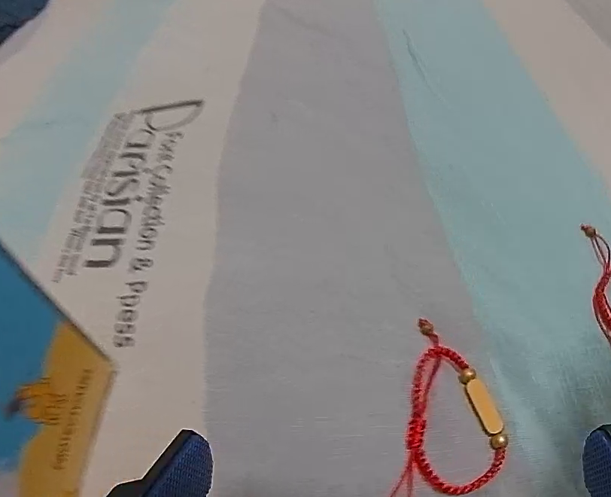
Give me the depth of pixel (x=610, y=362). Answer in a sentence.
Its depth is about 20.2 centimeters.

Estimate depth: pixel (x=460, y=248). Answer in a sentence.
Pixel (x=460, y=248) sits about 26.7 centimeters away.

Which sits in front relative to the camera, pixel (x=79, y=221) or pixel (x=162, y=104)? Answer in a sentence.
Pretty sure it's pixel (x=79, y=221).

